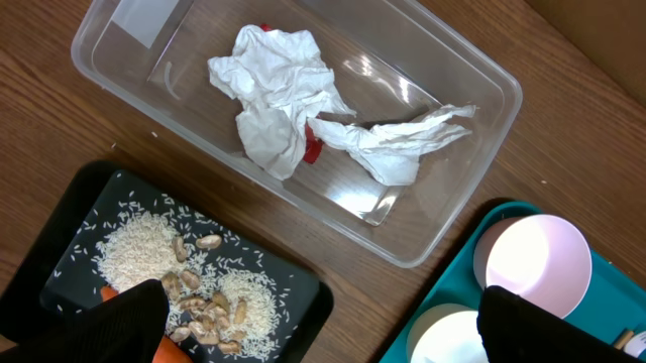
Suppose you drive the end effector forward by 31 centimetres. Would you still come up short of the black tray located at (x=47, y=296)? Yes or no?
No.

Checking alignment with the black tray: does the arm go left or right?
left

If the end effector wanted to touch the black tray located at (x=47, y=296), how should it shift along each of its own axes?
Left by 28.1 centimetres / down by 17.8 centimetres / forward by 17.4 centimetres.

